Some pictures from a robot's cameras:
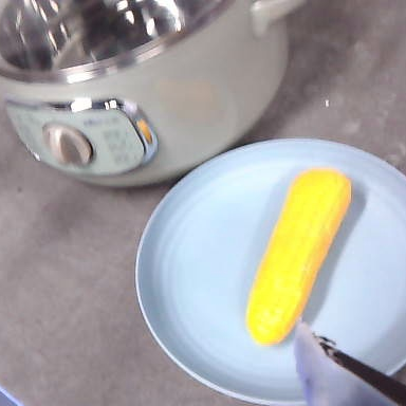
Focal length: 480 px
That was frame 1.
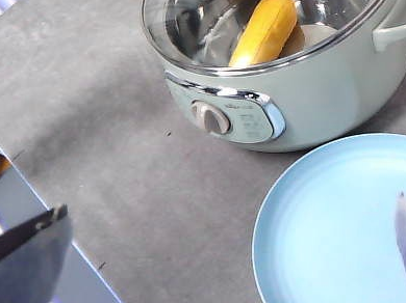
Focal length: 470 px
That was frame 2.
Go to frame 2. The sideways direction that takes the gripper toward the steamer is right.
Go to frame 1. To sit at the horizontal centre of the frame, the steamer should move right.
